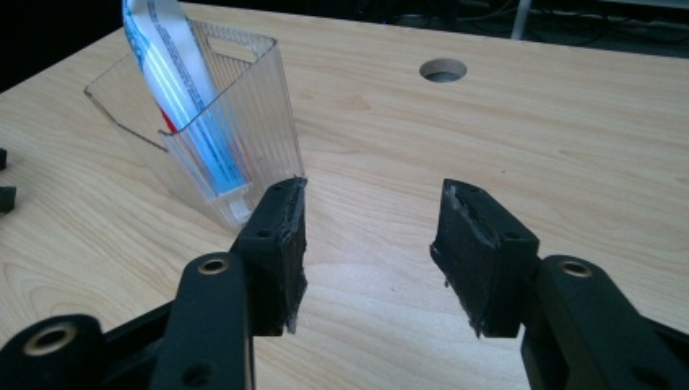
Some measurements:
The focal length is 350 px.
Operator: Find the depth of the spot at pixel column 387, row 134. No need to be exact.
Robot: 325 millimetres.
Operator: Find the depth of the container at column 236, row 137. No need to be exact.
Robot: 218 millimetres.
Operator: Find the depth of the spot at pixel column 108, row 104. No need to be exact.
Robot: 247 millimetres.
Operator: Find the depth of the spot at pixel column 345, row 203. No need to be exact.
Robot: 276 millimetres.
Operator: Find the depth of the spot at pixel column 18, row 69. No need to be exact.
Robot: 629 millimetres.
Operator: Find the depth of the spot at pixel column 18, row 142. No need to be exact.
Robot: 397 millimetres.
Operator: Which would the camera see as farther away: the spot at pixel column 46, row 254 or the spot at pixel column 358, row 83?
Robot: The spot at pixel column 358, row 83.
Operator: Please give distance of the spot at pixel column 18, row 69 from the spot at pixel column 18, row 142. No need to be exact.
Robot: 357 millimetres.
